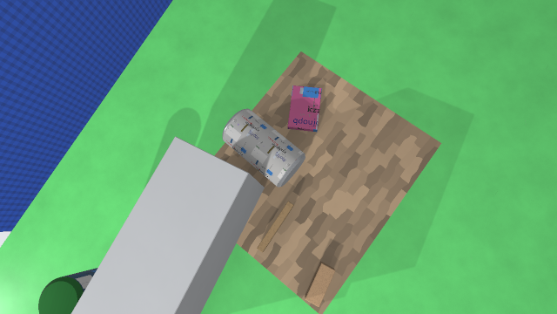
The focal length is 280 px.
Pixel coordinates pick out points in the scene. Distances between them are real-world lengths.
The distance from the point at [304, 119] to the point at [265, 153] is 10.5 cm.
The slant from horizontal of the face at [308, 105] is 0°.
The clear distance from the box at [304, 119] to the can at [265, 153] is 2.6 cm.
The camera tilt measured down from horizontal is 77°.
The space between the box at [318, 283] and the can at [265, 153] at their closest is 12.6 cm.
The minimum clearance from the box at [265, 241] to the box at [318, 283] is 8.0 cm.
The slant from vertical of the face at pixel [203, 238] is 90°.
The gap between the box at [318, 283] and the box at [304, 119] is 20.6 cm.
